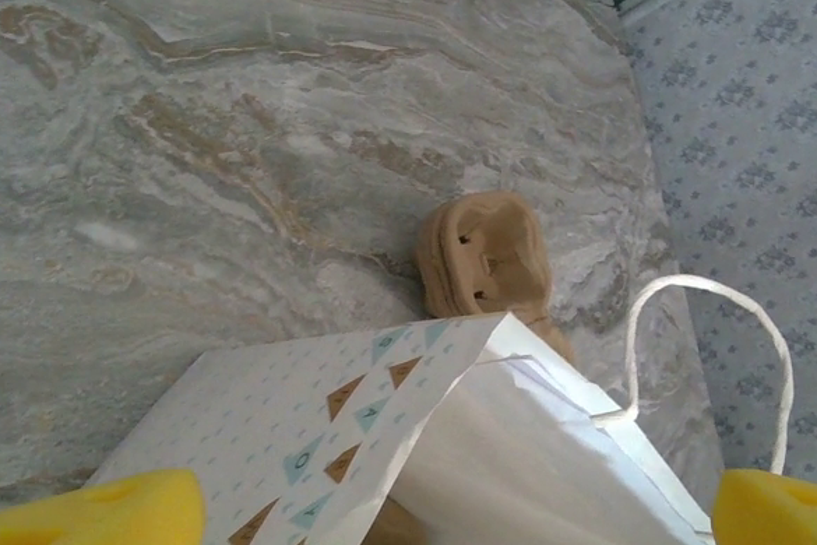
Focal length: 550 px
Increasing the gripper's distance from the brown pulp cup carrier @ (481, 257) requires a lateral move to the left.
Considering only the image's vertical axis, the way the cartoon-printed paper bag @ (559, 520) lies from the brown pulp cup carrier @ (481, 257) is down.
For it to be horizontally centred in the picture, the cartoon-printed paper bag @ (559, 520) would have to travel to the left.
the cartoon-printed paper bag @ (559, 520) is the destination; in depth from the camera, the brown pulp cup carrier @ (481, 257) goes closer
